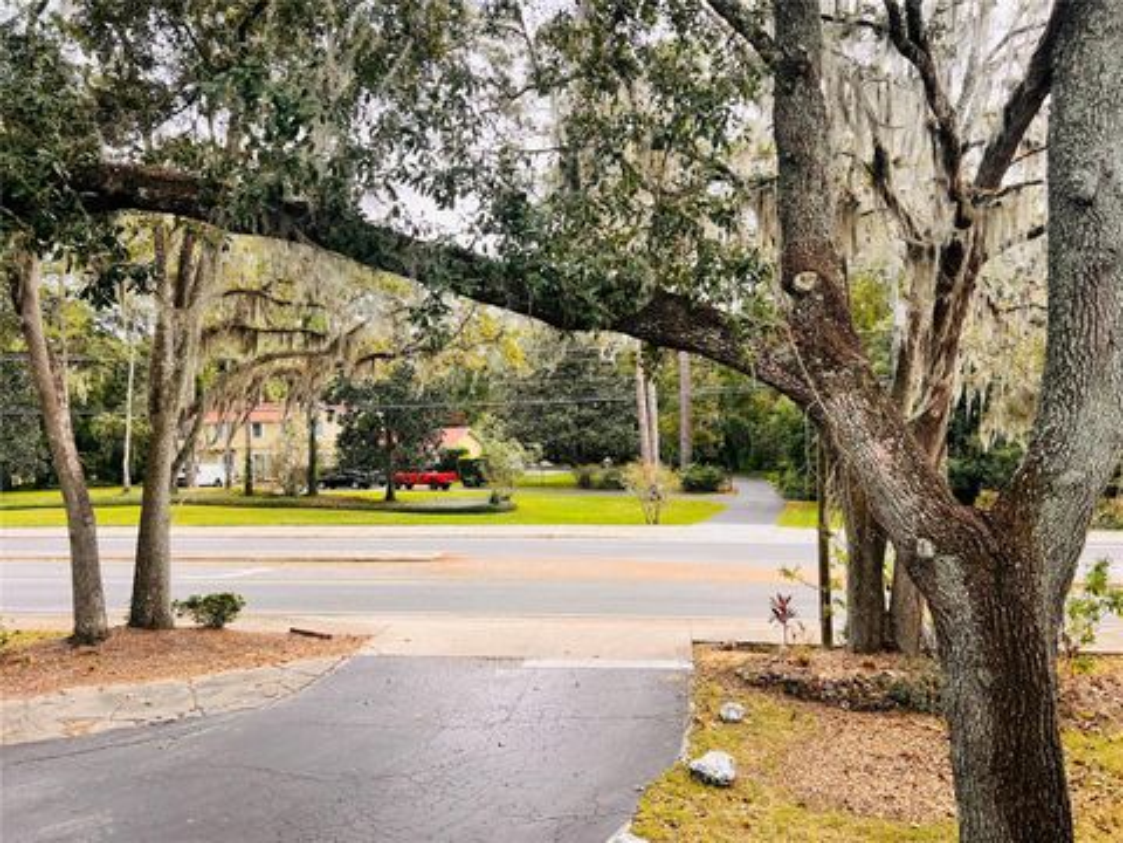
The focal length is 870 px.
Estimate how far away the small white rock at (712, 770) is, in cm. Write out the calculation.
Endpoints: (688, 768), (736, 768)
Actual size ≈ 29.8 cm
Size in pixels = 736 - 688 = 48 px
Distance = focal length * actual size / size in pixels = 870 * 29.8 / 48 = 540.1 cm
